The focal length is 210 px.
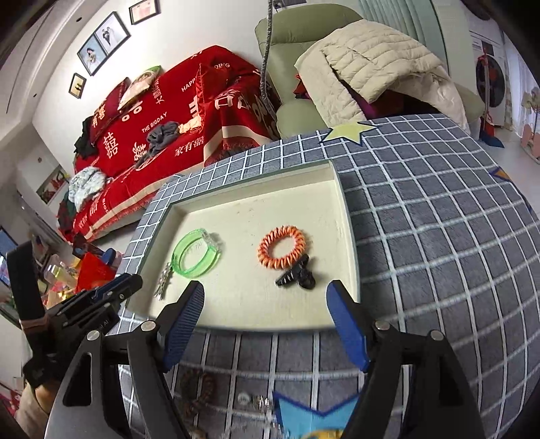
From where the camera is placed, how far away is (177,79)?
1175mm

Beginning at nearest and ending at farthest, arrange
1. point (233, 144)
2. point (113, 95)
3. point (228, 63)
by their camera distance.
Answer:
point (233, 144)
point (228, 63)
point (113, 95)

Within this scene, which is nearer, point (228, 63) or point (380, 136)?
point (380, 136)

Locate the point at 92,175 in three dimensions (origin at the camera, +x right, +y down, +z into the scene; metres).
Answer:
(-1.849, -0.592, 1.605)

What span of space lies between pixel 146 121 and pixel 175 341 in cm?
188.8

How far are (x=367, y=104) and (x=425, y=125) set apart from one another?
0.768 feet

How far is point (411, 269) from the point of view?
162mm

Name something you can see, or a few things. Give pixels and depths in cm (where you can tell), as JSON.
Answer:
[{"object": "cream tray", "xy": [338, 190]}, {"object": "orange spiral hair tie", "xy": [282, 247]}, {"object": "silver star hair clip", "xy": [164, 282], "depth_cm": 27.4}, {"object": "green bangle", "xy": [196, 253]}]

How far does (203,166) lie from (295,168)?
0.84 metres

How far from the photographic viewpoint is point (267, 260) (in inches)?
8.79

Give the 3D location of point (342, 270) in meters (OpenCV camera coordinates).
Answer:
(0.078, 0.039, 0.195)

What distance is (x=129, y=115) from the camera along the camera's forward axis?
1357 millimetres

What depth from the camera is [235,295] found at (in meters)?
0.22

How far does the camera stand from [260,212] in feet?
0.97

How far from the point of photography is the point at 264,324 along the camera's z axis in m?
0.19

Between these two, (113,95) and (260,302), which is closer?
(260,302)

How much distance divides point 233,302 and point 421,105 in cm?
74.6

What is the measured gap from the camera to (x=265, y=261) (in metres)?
0.22
